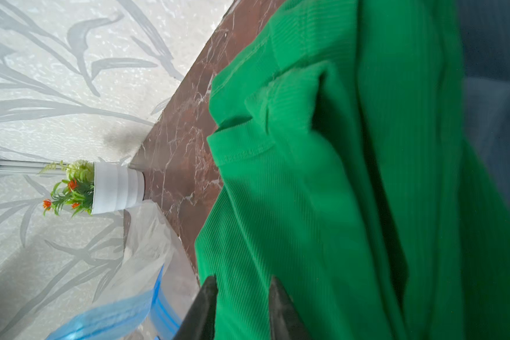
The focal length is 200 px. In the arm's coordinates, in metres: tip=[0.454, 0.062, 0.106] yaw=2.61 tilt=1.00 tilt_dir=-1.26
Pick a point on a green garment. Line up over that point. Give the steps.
Green garment: at (366, 58)
Going straight down, the gripper lands at: (273, 273)
Gap right in the image ≈ 0.052 m
Gap up in the image ≈ 0.092 m
Image right, in the arm's axes = (cos(yaw), sin(yaw)) = (cos(2.61), sin(2.61)) = (-0.862, 0.507)
Image up, in the arm's axes = (-sin(yaw), cos(yaw)) = (-0.507, -0.862)
Move = gap right × image right + gap up × image up = 0.052 × (-0.862, 0.507) + 0.092 × (-0.507, -0.862) = (-0.091, -0.053) m
New position = tip + move = (0.454, 0.062) + (-0.091, -0.053) = (0.363, 0.009) m
Distance to move = √((-0.091)² + (-0.053)²) = 0.105 m
Lined up before the move (within 0.02 m)? 0.105 ≥ 0.02, so no
